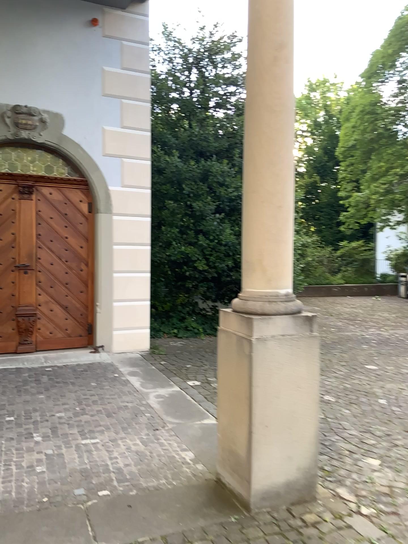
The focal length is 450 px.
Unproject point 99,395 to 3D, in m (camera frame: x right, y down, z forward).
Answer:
(-0.94, 1.18, 4.11)

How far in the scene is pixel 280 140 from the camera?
231cm

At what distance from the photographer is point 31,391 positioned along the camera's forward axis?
4168 mm

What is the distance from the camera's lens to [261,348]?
7.50 feet

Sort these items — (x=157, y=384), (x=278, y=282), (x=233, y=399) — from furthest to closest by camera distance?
(x=157, y=384) → (x=233, y=399) → (x=278, y=282)

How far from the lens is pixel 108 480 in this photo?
2604 mm

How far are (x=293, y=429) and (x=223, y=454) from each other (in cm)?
79

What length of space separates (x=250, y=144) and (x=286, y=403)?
137 cm

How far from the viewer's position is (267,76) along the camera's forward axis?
2377mm

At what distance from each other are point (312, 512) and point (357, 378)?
2.75 m

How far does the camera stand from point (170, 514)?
7.45 feet

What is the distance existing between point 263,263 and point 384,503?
1457mm

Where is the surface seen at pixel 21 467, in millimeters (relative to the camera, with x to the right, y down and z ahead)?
(-1095, 1213, 2721)

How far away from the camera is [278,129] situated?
91.2 inches

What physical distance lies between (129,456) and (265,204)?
1838mm

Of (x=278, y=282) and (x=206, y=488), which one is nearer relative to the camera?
(x=278, y=282)

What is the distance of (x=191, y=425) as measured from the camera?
3512 millimetres

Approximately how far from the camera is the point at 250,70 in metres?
2.48

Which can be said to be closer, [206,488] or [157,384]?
[206,488]

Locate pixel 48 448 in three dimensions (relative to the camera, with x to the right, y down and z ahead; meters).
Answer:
(-1.02, 1.21, 2.99)

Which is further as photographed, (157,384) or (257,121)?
(157,384)

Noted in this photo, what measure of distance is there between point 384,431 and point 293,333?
1.83 m

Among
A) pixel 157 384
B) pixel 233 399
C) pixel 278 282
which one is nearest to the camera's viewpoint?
pixel 278 282
